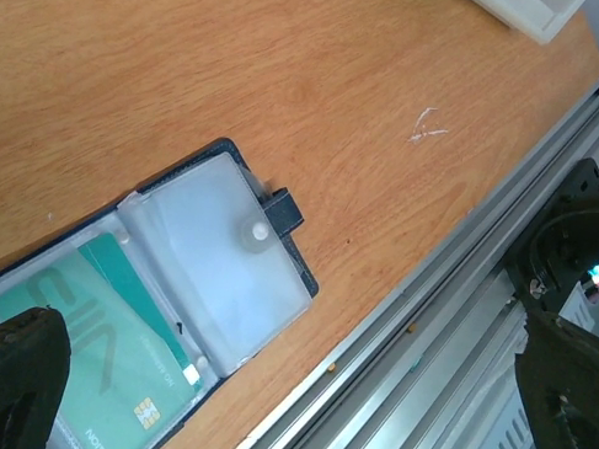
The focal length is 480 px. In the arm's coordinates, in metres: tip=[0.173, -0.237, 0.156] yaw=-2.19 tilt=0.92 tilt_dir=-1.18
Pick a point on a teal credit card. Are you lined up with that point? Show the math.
Teal credit card: pixel (133, 377)
Spot straight below the gripper: (106, 319)
Gap right in the picture ≈ 0.014 m
Gap up in the picture ≈ -0.023 m
Picture right, in the arm's axes = (cos(yaw), sin(yaw)) = (cos(-2.19), sin(-2.19)) = (-0.580, -0.814)
Picture up, in the arm's axes = (-sin(yaw), cos(yaw)) = (0.814, -0.580)
Move = gap right × picture right + gap up × picture up = 0.014 × (-0.580, -0.814) + (-0.023) × (0.814, -0.580) = (-0.027, 0.002) m
New position = tip + move = (0.173, -0.237) + (-0.027, 0.002) = (0.146, -0.235) m
Distance to move = √((-0.027)² + 0.002²) = 0.027 m
Lined up (within 0.02 m)? 0.027 ≥ 0.02, so no
